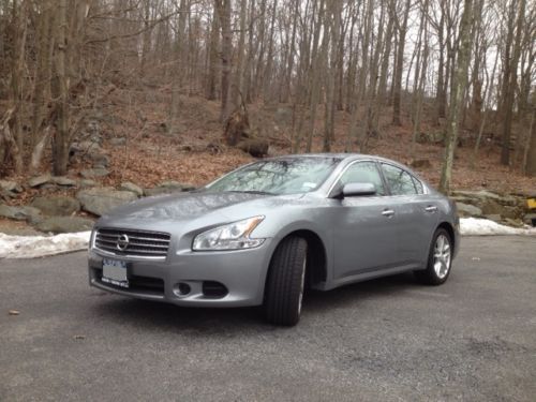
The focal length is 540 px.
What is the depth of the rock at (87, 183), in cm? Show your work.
Edges: (78, 184), (96, 182)
Actual size ~ 40.1 cm
Size in pixels = sqrt((96 - 78)**2 + (184 - 182)**2) = 18 px
Distance from the camera = focal length * actual size / size in pixels = 540 * 40.1 / 18 = 1203.0 cm
